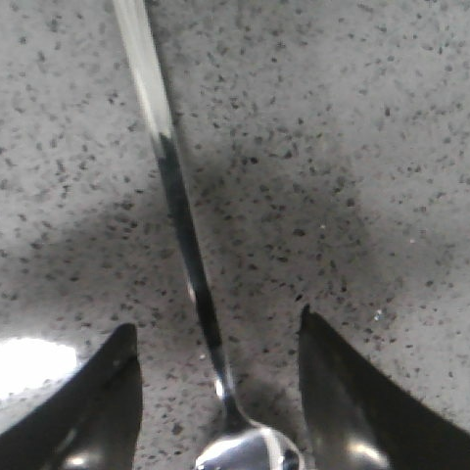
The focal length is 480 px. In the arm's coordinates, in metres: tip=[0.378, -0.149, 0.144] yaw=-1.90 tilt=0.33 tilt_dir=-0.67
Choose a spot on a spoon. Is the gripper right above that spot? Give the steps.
Spoon: at (248, 445)
Spot straight below the gripper: (209, 321)
Offset right in the picture ≈ 0.012 m
Offset up in the picture ≈ -0.040 m
Picture right, in the arm's axes = (cos(yaw), sin(yaw)) = (cos(-1.90), sin(-1.90)) = (-0.323, -0.946)
Picture up, in the arm's axes = (-sin(yaw), cos(yaw)) = (0.946, -0.323)
Move = offset right × picture right + offset up × picture up = 0.012 × (-0.323, -0.946) + (-0.040) × (0.946, -0.323) = (-0.042, 0.002) m
Goal = tip + move = (0.378, -0.149) + (-0.042, 0.002) = (0.336, -0.147) m
Distance to move = √((-0.042)² + 0.002²) = 0.042 m
Lined up (within 0.02 m)? 0.042 ≥ 0.02, so no
